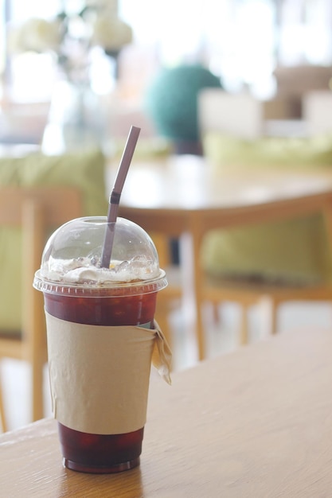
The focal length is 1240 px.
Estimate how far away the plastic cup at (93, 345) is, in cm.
94.6
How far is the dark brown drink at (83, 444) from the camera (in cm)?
94.4
